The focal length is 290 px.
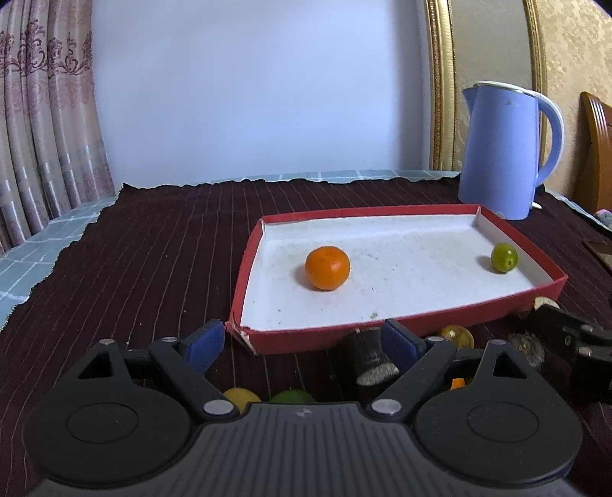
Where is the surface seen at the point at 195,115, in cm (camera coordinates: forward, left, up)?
(83.8, 36.6, 46.9)

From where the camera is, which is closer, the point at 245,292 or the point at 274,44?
the point at 245,292

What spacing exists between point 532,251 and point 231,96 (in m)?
0.894

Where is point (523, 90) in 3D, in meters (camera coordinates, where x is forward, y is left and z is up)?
(0.303, -0.358, 0.267)

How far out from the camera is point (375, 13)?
2.002 ft

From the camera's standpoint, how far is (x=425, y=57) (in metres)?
0.620

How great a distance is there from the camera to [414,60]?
67.0 centimetres

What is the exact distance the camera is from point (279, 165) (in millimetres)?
902

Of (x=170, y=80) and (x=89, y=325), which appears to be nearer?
(x=89, y=325)

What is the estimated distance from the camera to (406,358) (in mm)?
103

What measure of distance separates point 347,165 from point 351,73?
0.977 ft

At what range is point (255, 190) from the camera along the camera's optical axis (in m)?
0.552

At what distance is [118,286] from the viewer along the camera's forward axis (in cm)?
29.2

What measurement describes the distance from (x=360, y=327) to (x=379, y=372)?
34mm

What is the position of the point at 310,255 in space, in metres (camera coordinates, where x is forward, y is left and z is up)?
(0.268, -0.007, -0.001)

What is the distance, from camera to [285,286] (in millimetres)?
280

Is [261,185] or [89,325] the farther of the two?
[261,185]

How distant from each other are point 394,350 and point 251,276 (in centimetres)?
18.2

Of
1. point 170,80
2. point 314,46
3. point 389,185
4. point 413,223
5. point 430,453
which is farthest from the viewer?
point 170,80

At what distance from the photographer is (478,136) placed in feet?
1.271

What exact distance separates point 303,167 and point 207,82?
1.440 ft

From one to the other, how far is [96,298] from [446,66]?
897 millimetres

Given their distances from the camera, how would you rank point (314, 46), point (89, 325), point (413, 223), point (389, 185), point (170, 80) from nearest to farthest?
point (89, 325), point (413, 223), point (389, 185), point (314, 46), point (170, 80)
